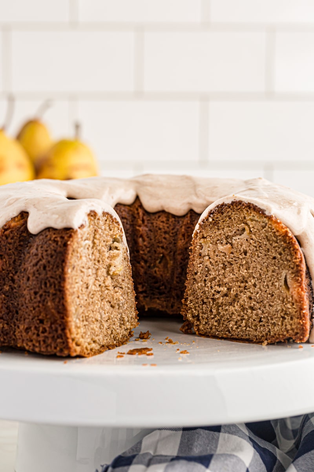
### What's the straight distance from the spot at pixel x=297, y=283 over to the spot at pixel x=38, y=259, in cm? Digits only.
18.0

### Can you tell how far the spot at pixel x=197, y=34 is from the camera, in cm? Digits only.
95.8

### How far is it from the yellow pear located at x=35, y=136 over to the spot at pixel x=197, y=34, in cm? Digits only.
22.9

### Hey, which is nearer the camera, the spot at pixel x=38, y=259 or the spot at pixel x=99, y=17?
spot at pixel x=38, y=259

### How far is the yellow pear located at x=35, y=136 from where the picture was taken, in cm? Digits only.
88.7

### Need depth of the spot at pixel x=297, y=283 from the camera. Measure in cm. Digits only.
58.0

